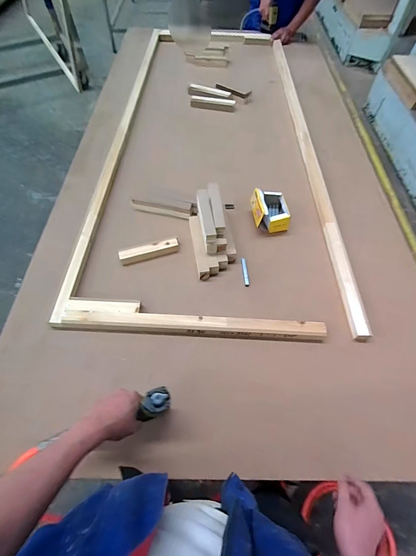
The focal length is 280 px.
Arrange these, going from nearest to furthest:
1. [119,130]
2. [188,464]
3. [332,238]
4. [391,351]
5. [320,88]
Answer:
[188,464] → [391,351] → [332,238] → [119,130] → [320,88]

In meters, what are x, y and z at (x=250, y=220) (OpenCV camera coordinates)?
(0.148, -0.202, 1.000)

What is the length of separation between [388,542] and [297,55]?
2.41m

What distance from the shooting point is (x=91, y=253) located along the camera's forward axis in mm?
901

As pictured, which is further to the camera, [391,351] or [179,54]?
[179,54]

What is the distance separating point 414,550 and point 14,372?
1585 mm

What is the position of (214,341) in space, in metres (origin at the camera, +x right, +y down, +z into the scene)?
(0.017, 0.174, 0.778)

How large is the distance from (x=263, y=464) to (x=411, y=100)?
2728 millimetres

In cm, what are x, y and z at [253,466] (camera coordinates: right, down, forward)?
(11.3, 47.2, 71.4)

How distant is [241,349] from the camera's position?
2.596 feet

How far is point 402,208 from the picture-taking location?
2065 millimetres

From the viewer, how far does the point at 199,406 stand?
737mm

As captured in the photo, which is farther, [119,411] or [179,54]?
[179,54]

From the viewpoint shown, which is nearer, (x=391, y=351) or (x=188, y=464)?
(x=188, y=464)

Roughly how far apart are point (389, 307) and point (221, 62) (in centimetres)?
152.2

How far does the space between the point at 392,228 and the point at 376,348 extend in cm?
44.6

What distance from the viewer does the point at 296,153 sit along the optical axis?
1.18 meters

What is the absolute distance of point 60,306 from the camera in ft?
2.58

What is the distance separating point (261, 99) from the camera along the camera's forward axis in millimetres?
1416

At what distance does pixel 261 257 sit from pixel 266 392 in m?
0.40

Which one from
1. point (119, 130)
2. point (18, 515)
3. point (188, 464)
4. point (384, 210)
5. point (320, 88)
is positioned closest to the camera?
point (18, 515)

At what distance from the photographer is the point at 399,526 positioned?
1.16m

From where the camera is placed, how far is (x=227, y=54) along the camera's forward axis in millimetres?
1608
